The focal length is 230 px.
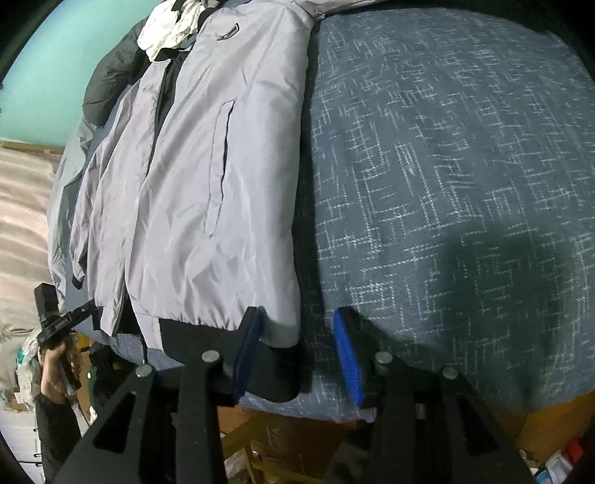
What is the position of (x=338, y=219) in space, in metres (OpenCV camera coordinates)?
(0.024, -0.021, 0.130)

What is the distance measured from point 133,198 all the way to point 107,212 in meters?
0.128

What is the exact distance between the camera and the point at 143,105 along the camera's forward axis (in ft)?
0.973

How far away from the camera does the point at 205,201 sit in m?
0.171

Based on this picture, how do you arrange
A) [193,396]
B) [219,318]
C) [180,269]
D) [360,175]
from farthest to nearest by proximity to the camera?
[180,269] → [219,318] → [360,175] → [193,396]

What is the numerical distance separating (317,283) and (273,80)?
0.496 ft

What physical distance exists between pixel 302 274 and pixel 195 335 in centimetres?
10.0

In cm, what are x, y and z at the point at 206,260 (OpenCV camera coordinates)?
(-6.5, 0.4, 15.5)

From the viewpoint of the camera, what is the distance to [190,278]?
0.159 meters

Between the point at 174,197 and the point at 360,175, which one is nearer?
the point at 360,175

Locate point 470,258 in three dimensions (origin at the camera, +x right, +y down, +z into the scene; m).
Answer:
(0.089, 0.002, 0.092)

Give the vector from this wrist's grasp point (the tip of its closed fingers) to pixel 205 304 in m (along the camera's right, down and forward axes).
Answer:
(-0.068, 0.000, 0.025)

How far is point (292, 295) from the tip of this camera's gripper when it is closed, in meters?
0.016

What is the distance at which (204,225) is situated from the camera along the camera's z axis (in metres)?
0.166

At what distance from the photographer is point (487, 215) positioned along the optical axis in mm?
88

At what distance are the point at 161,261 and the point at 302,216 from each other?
0.446ft

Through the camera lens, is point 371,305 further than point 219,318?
No

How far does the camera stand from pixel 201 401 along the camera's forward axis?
0.053 m

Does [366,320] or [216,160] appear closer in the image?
[366,320]

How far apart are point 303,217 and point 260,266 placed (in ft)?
0.135

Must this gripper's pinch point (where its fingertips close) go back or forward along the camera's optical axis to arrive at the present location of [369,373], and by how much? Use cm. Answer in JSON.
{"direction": "back", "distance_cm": 5.8}

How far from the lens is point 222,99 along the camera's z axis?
191 millimetres

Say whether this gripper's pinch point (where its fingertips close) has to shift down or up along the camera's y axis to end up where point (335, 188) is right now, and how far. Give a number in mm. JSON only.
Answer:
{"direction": "up", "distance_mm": 77}

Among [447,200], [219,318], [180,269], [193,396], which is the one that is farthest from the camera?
[180,269]

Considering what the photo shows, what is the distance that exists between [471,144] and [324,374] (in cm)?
16.5

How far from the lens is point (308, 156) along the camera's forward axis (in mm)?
145

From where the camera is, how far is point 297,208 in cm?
14.4
